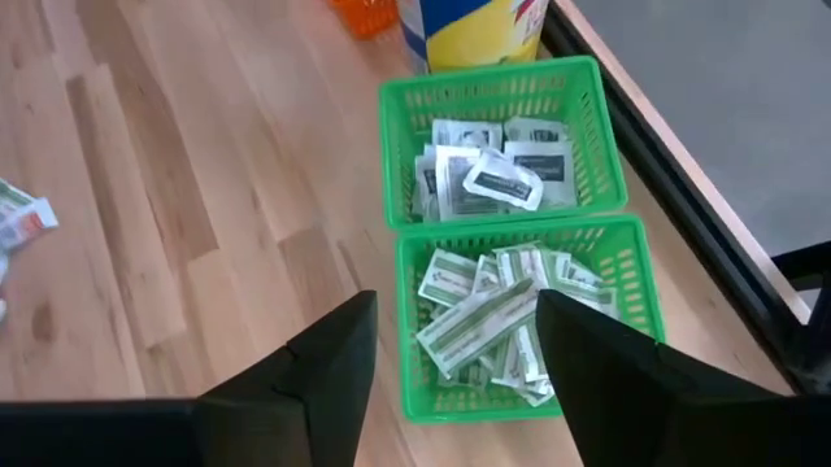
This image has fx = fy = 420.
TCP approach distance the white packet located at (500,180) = 7.2 inches
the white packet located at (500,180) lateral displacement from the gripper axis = right: 1.6 inches
